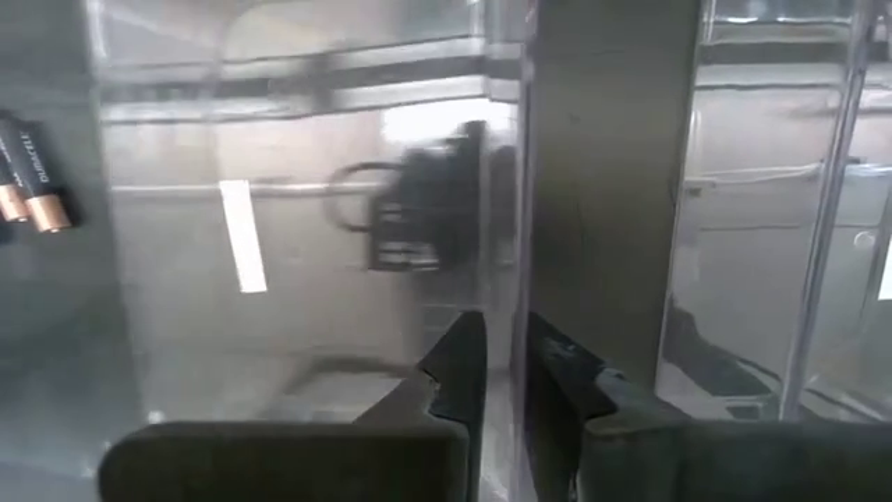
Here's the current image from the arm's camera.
The black-and-copper battery near (38, 187), left of the hand or right of it? Answer: Left, no doubt.
Moving forward 5 cm along where it's aimed, does the hand stay short of the black-and-copper battery near (38, 187)? Return a boolean. Answer: True
To aim the TCP right at the black-and-copper battery near (38, 187), is that up or down in the image? Answer: It's up.
